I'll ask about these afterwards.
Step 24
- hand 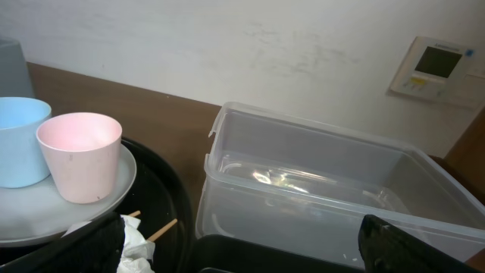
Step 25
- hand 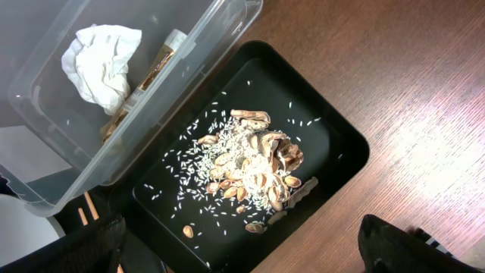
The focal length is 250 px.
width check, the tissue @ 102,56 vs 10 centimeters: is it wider No.
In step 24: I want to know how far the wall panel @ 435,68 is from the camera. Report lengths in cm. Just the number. 54.8
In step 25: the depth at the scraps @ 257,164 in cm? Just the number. 30.4
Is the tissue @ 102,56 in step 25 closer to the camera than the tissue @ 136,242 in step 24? No.
